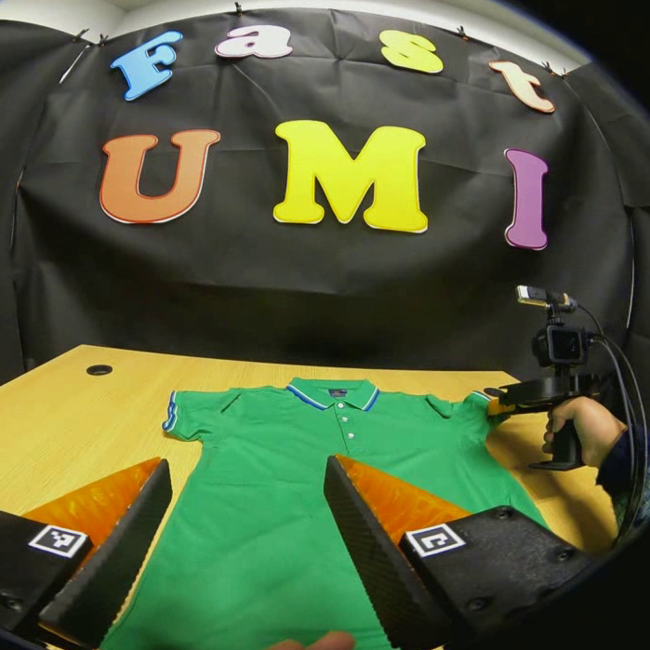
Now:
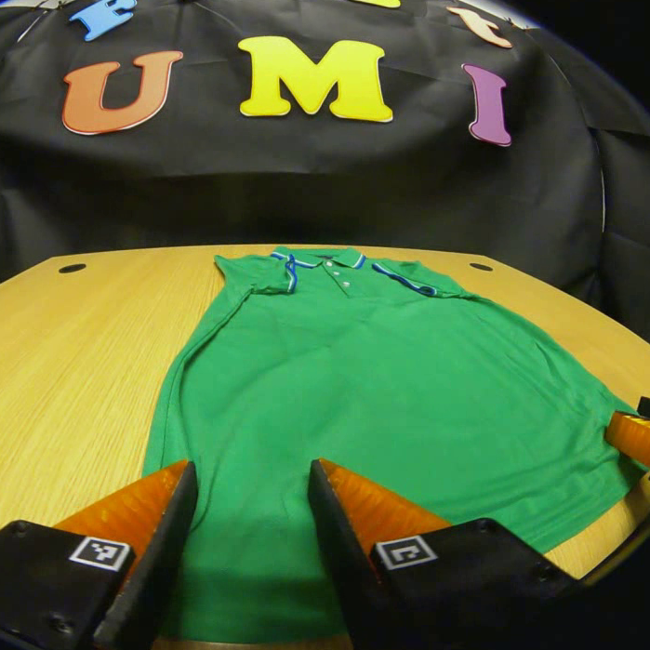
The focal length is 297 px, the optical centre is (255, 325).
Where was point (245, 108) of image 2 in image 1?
[278, 212]
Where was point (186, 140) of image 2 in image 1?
[219, 247]
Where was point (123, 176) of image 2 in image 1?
[155, 274]
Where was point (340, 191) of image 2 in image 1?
[366, 311]
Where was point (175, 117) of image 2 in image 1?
[208, 215]
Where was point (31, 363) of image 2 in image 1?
[60, 485]
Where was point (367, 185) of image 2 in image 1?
[394, 305]
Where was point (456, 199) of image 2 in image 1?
[481, 313]
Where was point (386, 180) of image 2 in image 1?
[413, 300]
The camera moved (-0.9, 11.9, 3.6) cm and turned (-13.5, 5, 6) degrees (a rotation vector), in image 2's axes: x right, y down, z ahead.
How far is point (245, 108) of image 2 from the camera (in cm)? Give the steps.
Same point in image 1: (278, 212)
Lens distortion: too large to triangulate
Depth ≈ 43.8 cm
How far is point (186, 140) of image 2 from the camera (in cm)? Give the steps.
Same point in image 1: (219, 247)
Lens distortion: too large to triangulate
Depth ≈ 47.3 cm
